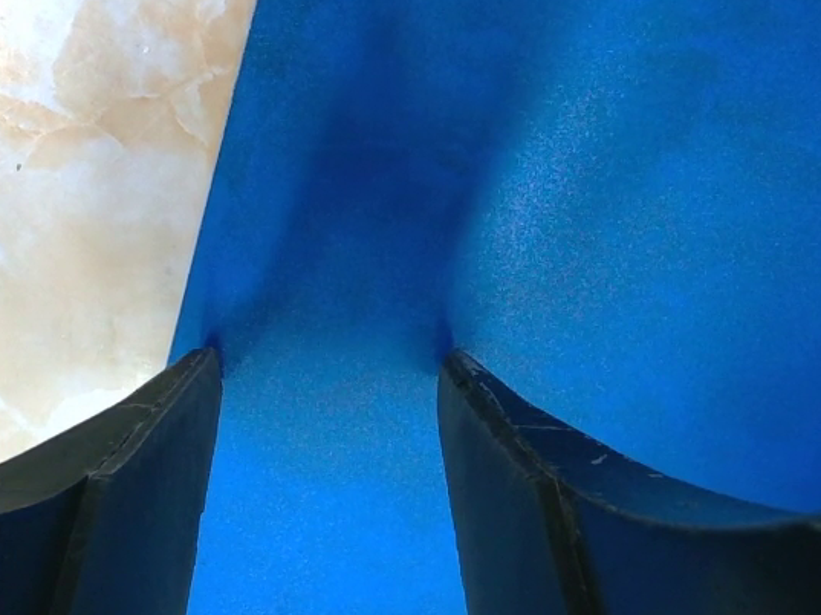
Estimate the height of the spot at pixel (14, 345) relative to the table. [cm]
Measured up from the table, the spot at pixel (14, 345) is at 0.0cm.
